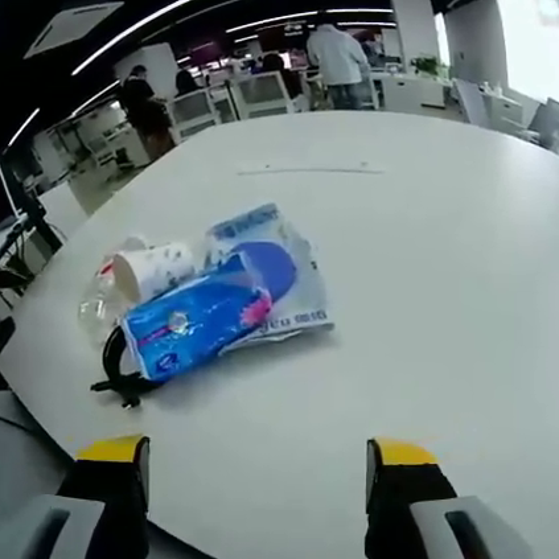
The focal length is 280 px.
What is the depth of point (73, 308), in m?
0.397
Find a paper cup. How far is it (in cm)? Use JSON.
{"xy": [146, 274], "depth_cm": 27.3}
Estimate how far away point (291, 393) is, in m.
0.223
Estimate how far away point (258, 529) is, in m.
0.161
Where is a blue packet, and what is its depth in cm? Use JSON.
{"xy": [179, 331], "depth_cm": 24.1}
